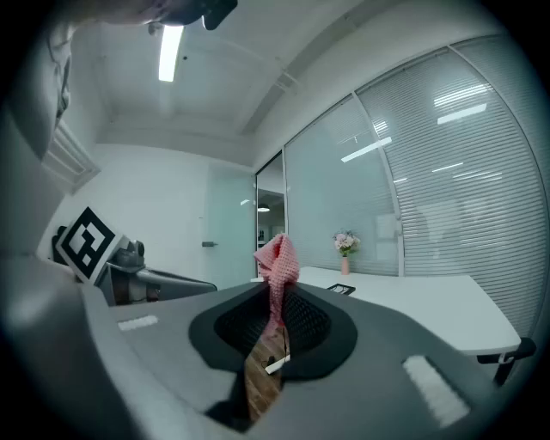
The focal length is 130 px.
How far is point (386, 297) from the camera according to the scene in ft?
1.32

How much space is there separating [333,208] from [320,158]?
544 mm

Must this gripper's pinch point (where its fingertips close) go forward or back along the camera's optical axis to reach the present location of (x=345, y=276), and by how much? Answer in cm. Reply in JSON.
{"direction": "forward", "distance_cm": 69.0}

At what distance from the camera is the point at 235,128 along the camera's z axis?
98.69 inches

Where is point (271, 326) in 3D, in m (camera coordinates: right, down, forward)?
(-0.005, 0.103, 0.101)

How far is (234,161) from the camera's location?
2377 millimetres

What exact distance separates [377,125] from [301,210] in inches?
42.03

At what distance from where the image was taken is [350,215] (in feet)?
3.08

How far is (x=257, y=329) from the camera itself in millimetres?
80

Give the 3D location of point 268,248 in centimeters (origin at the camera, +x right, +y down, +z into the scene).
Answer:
(-0.7, 2.9, 11.5)

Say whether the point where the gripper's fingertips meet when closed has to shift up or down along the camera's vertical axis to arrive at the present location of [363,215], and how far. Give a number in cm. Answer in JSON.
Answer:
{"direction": "up", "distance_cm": 6.5}

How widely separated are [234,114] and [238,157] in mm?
1015

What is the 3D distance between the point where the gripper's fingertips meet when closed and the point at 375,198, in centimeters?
98.7

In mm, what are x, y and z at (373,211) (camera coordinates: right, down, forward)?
(680, -36, 787)

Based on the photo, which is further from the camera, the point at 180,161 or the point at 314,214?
the point at 180,161

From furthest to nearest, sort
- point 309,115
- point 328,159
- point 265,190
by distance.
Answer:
point 265,190
point 309,115
point 328,159

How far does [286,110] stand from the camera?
181.8 centimetres

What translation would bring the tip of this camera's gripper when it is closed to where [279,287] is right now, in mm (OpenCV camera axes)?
(10, 4, -9)

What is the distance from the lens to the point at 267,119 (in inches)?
92.84

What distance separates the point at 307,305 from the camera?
0.240ft

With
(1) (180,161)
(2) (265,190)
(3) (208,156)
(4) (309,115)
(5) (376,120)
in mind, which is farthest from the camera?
(2) (265,190)

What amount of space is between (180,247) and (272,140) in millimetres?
2275

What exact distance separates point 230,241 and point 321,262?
148.7 cm

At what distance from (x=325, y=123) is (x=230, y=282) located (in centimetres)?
253.3

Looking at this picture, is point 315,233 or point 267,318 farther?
point 315,233

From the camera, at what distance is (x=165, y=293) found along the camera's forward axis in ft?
0.32

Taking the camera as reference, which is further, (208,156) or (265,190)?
(265,190)
